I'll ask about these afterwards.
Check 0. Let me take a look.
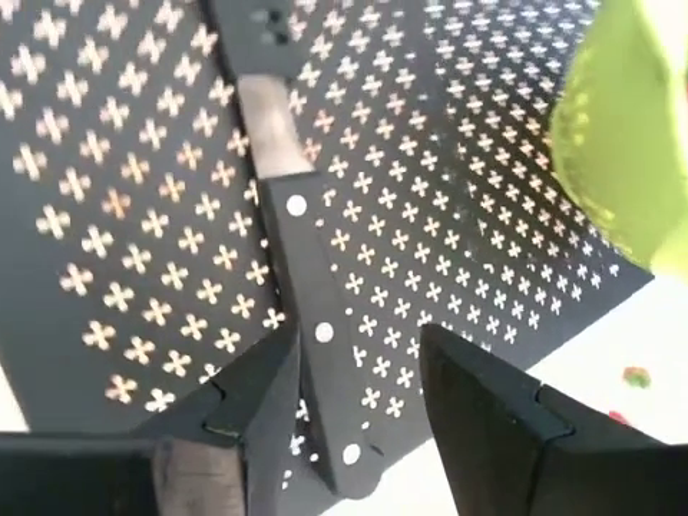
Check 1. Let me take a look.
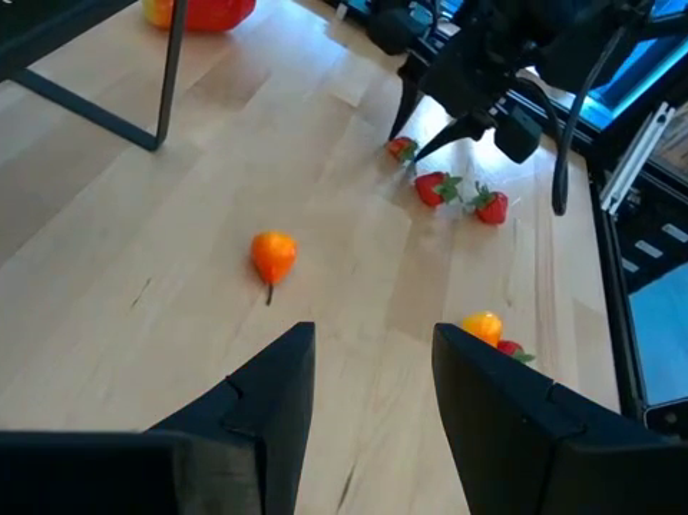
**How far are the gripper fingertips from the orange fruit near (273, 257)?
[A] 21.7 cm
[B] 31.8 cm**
[A] 21.7 cm

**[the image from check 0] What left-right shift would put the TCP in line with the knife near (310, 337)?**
1.2 cm to the left

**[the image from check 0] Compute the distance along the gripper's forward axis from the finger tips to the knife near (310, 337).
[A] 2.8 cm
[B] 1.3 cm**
[A] 2.8 cm

